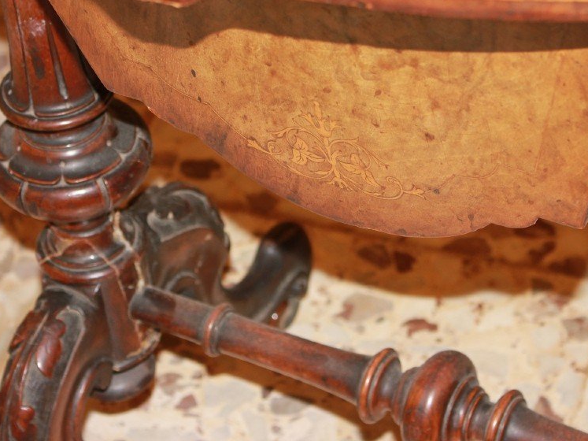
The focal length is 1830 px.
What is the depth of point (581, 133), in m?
0.805
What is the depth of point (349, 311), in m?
1.288
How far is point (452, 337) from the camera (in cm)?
126.5
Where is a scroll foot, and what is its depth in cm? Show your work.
Location: (204, 255)
Opposite edges: (123, 213), (302, 294)
Size in the image = √((302 - 123)² + (294 - 213)²) = 196 px
Actual size ≈ 12.5 cm
Depth = focal length × actual size / size in the image = 1830 × 12.5 / 196 = 116.7 cm
